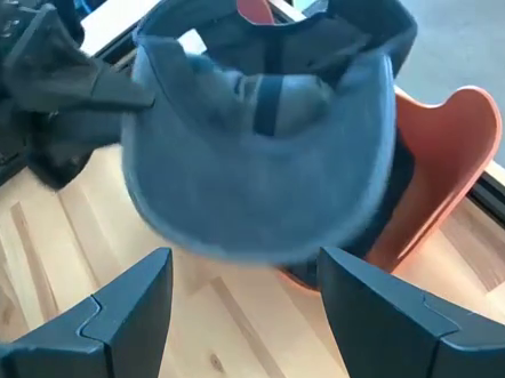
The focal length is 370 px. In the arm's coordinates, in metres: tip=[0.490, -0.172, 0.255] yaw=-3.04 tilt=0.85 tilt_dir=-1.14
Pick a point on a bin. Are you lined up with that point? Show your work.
Bin: pixel (442, 149)
Where the gripper would land if lowered vertically: (332, 341)
Error right in the image ~ 0.109 m
Error up in the image ~ 0.139 m
Image right, in the arm's axes = (cos(yaw), sin(yaw)) = (cos(-3.04), sin(-3.04)) = (-0.995, -0.101)
Image up, in the arm's axes = (-sin(yaw), cos(yaw)) = (0.101, -0.995)
Move = error right * image right + error up * image up = 0.109 * (-0.995, -0.101) + 0.139 * (0.101, -0.995) = (-0.094, -0.149) m
New position = tip + move = (0.490, -0.172) + (-0.094, -0.149) = (0.396, -0.321) m
Length of the move = sqrt((-0.094)**2 + (-0.149)**2) = 0.176 m
Lined up (within 0.02 m)? 0.176 >= 0.02, so no
